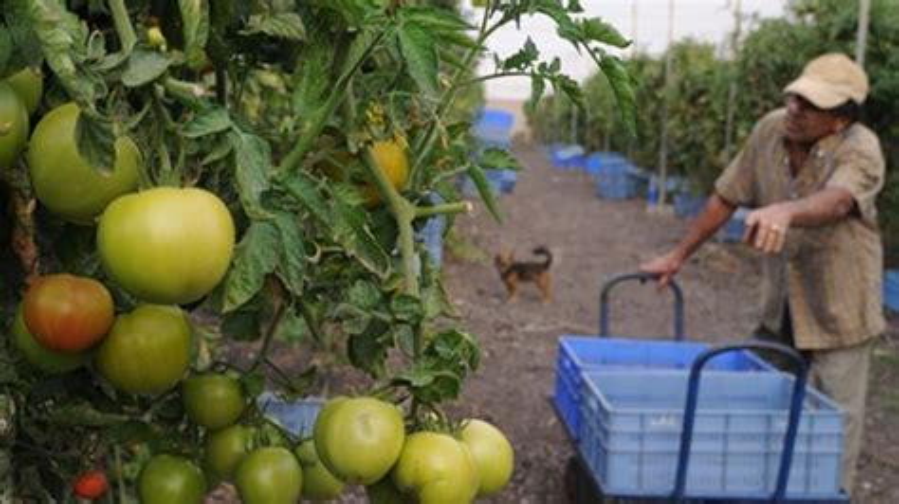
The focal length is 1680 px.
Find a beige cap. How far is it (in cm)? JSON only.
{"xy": [831, 82], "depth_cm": 434.5}
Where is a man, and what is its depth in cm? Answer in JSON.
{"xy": [812, 232], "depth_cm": 444.0}
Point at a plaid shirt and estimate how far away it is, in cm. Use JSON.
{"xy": [816, 251], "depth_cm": 444.3}
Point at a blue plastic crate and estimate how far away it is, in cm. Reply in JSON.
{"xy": [628, 359], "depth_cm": 487.2}
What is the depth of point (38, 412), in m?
2.381
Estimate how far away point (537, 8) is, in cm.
229.0
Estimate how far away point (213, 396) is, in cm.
232.3
